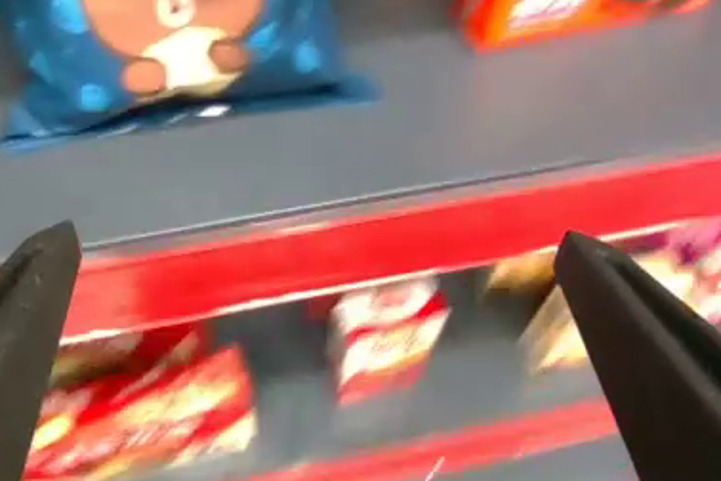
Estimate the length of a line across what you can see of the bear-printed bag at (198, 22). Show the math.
Real span: about 17.1 cm
Opposite edges: (14, 35), (332, 14)
Apparent span = sqrt((332 - 14)^2 + (35 - 14)^2) = 319 px
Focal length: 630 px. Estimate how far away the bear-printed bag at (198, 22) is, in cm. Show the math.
Depth = focal length * real span / apparent span = 630 * 17.1 / 319 = 33.8 cm
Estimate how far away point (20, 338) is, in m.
0.094
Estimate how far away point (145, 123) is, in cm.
36.3
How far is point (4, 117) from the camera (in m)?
0.366
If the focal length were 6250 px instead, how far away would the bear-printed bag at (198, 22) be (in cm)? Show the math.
Depth = focal length * real span / apparent span = 6250 * 17.1 / 319 = 335.0 cm
